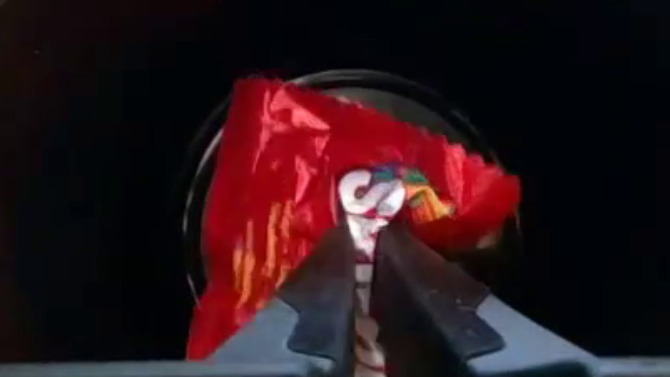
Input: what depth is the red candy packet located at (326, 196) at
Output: 0.112 meters
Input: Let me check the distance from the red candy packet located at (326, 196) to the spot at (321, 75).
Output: 0.046 meters
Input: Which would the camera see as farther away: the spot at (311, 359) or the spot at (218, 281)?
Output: the spot at (218, 281)
